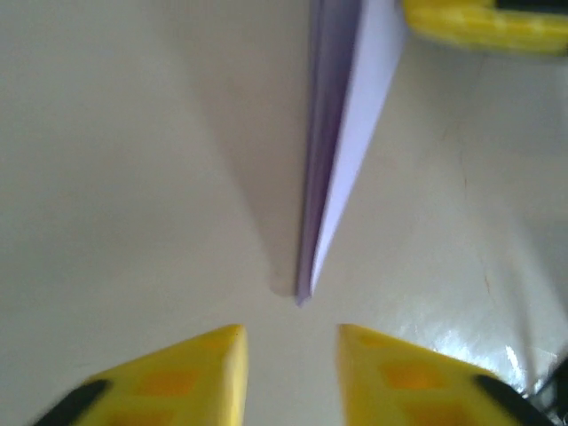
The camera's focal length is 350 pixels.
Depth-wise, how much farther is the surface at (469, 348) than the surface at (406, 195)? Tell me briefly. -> I'd say 1.8 in.
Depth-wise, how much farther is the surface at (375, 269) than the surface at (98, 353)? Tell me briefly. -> I'd say 2.3 in.
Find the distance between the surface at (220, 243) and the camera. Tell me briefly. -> Somewhere near 5.6 in.
